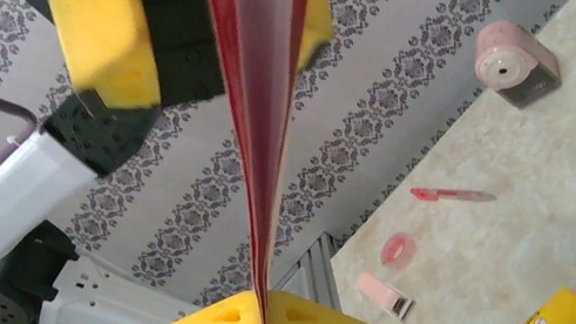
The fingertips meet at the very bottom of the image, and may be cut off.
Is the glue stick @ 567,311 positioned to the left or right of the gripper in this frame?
right
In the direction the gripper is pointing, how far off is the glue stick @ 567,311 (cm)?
18.1
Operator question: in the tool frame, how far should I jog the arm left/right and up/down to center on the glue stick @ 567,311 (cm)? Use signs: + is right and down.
[23.0, 18.9]
